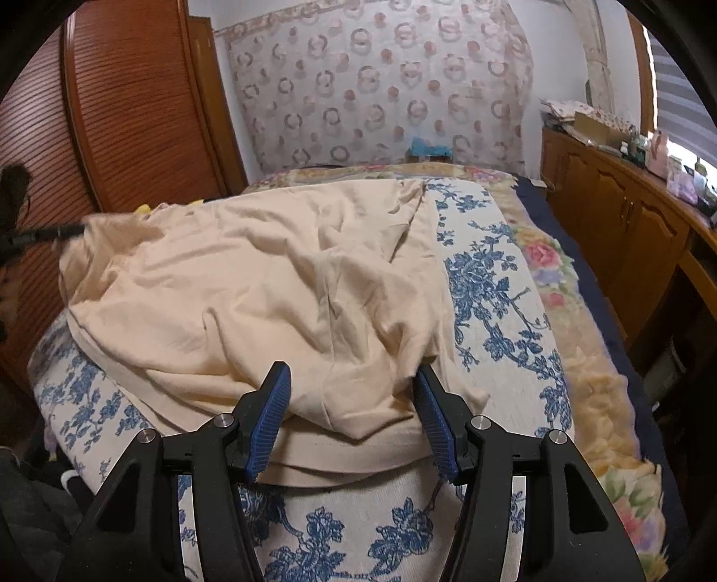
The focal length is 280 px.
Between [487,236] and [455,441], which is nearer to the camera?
[455,441]

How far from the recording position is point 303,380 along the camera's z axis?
0.123m

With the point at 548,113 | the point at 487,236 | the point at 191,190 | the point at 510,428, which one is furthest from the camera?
the point at 548,113

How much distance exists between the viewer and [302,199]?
34.1 cm

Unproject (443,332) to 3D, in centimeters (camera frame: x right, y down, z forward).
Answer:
(5.0, 2.0, 14.4)

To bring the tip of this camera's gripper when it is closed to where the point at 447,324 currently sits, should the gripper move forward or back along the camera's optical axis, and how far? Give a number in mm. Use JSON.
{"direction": "forward", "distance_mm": 22}

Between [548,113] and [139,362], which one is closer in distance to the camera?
[139,362]

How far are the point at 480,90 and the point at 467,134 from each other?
1.193 ft

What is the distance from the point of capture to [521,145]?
1494 millimetres

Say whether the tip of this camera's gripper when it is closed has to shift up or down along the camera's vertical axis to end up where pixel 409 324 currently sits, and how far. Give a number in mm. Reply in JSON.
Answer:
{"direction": "up", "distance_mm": 23}

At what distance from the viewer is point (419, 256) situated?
21.1cm

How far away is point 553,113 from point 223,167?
2.088 m

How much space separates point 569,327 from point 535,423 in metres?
0.478

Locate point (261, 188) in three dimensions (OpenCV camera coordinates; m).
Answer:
(-0.454, -0.544, 1.268)

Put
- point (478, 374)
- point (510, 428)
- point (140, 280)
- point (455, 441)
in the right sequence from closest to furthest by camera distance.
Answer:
point (455, 441) < point (510, 428) < point (478, 374) < point (140, 280)

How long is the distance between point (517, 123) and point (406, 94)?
822 mm

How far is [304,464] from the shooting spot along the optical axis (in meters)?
0.102

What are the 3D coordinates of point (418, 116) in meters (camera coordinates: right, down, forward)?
(0.478, -1.278, 1.620)

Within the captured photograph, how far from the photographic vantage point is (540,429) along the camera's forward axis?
0.103 metres

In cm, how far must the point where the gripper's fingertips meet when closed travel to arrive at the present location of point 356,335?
1.8

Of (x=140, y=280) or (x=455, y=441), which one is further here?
(x=140, y=280)

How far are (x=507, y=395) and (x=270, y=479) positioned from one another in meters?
0.124

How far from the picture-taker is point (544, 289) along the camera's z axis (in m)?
0.521

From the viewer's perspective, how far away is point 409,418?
0.354ft

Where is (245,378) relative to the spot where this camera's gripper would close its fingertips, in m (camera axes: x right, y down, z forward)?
(-0.057, 0.007, 0.006)

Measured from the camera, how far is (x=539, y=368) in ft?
0.418

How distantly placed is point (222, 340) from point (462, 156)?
2069 mm
